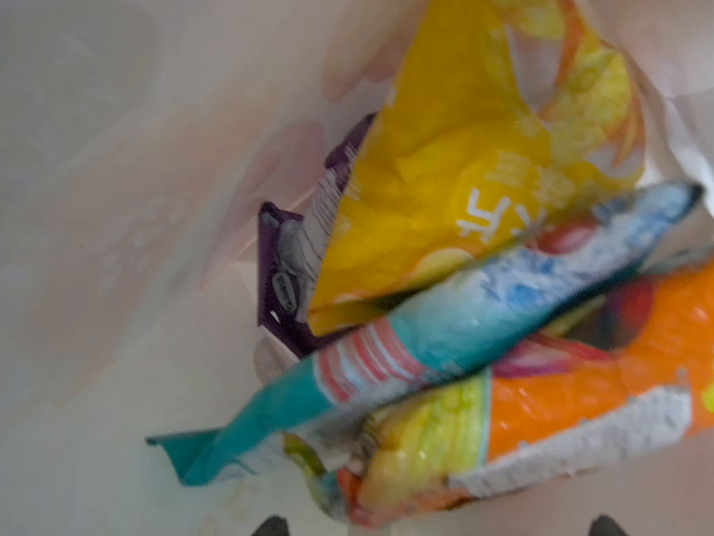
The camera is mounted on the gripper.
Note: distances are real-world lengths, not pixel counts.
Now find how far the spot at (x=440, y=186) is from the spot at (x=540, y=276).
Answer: 3.9 centimetres.
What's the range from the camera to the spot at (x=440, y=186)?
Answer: 12.3 centimetres.
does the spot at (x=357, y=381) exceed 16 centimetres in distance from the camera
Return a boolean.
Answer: False
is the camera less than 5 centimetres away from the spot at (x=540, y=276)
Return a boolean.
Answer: False
